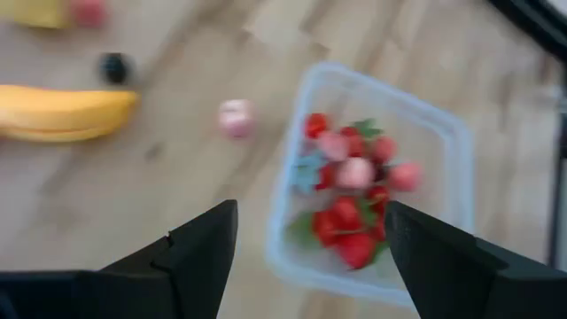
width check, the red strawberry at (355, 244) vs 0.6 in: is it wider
yes

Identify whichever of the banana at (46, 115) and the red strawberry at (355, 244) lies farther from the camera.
the red strawberry

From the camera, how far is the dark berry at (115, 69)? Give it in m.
0.224 m

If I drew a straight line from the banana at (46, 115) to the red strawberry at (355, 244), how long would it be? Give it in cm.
24.7 cm

